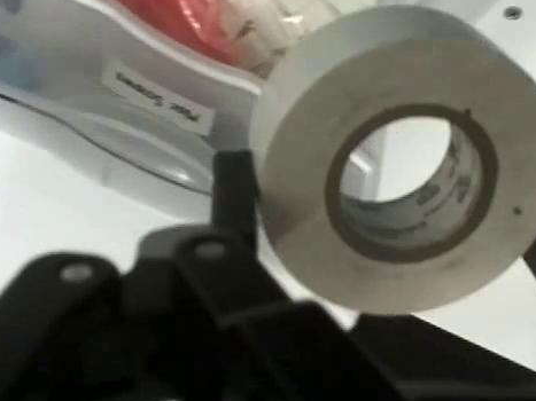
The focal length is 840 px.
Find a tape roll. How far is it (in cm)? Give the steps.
Pixel: (391, 258)
Endpoints: (383, 7), (432, 307)
Apparent span = sqrt((432 - 383)^2 + (307 - 7)^2) = 304 px
True span: about 5.9 cm
Distance = focal length * true span / apparent span = 840 * 5.9 / 304 = 16.3 cm
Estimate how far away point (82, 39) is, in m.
0.260
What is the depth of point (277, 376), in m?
0.089
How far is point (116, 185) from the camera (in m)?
0.238
